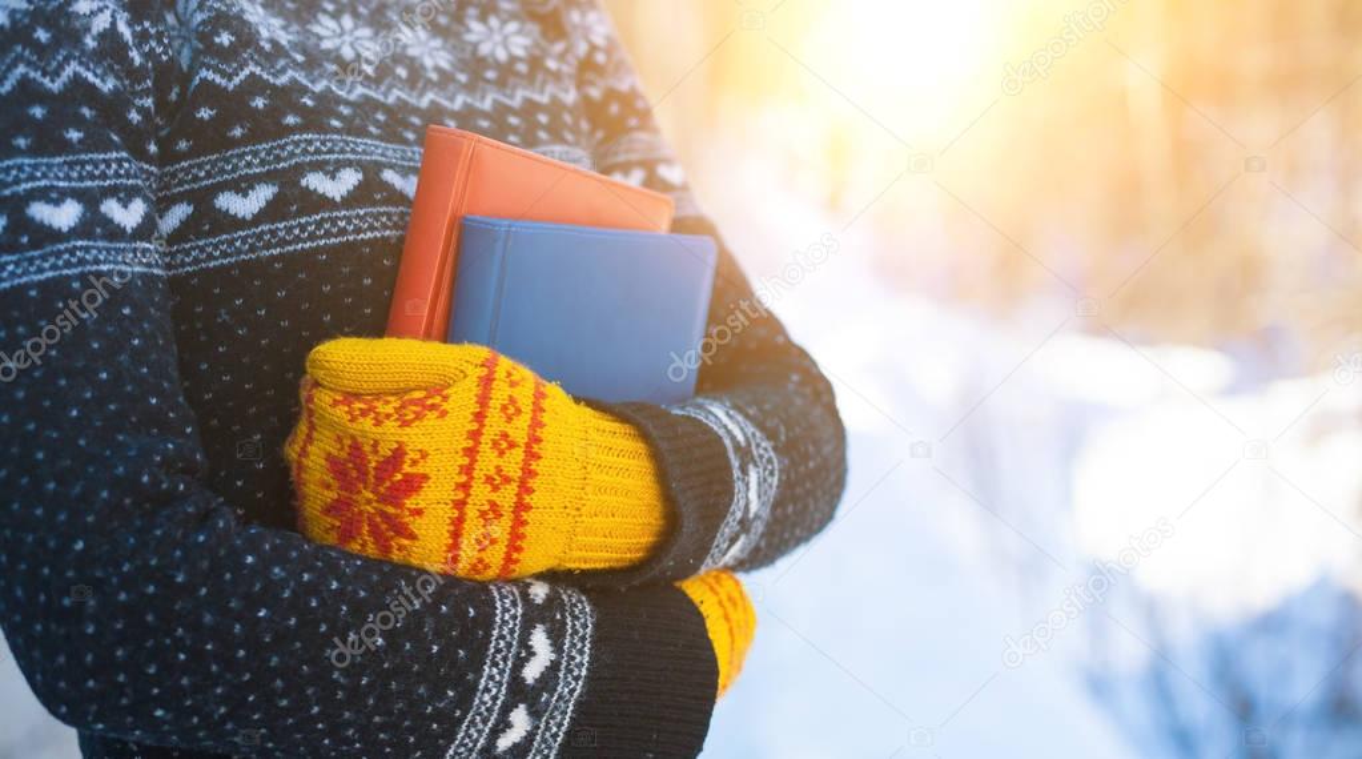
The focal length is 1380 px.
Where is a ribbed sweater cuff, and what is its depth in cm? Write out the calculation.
Pixel: (684, 493)
Edges: (667, 581), (687, 417)
Size in pixels = sqrt((687 - 667)^2 + (581 - 417)^2) = 165 px
Physical size: about 8.7 cm
Distance = focal length * physical size / size in pixels = 1380 * 8.7 / 165 = 72.8 cm
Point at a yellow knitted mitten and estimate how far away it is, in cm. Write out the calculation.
Pixel: (465, 464)
Edges: (298, 422), (666, 515)
Size in pixels = sqrt((666 - 298)^2 + (515 - 422)^2) = 380 px
Physical size: about 18.5 cm
Distance = focal length * physical size / size in pixels = 1380 * 18.5 / 380 = 67.2 cm
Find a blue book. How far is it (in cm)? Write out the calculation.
Pixel: (587, 304)
Edges: (457, 274), (702, 332)
Size in pixels = sqrt((702 - 457)^2 + (332 - 274)^2) = 252 px
Physical size: about 14.4 cm
Distance = focal length * physical size / size in pixels = 1380 * 14.4 / 252 = 78.9 cm
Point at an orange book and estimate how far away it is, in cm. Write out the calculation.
Pixel: (495, 195)
Edges: (404, 249), (659, 192)
Size in pixels = sqrt((659 - 404)^2 + (249 - 192)^2) = 261 px
Physical size: about 14.1 cm
Distance = focal length * physical size / size in pixels = 1380 * 14.1 / 261 = 74.6 cm
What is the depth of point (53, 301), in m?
0.622
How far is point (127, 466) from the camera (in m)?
0.612
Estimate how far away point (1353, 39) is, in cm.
116.4
